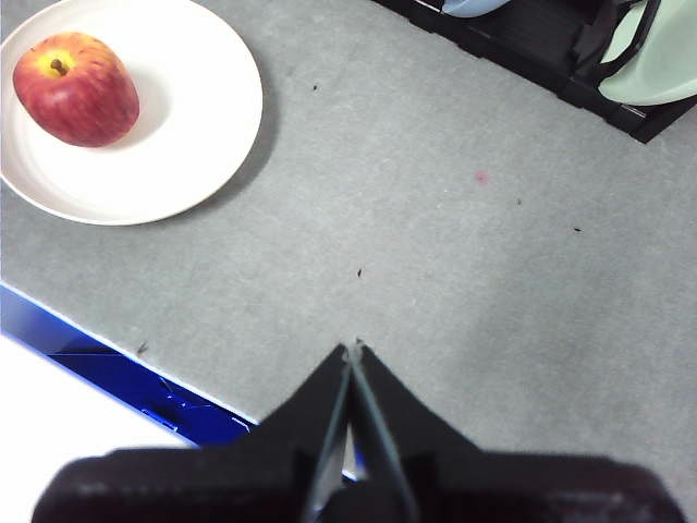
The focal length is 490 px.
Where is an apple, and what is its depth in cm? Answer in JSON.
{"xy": [75, 89], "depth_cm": 30.7}
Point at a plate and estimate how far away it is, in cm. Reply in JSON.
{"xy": [185, 120], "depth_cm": 39.1}
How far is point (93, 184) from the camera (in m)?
0.367
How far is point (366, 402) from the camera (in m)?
0.099
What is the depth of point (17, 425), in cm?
31.8
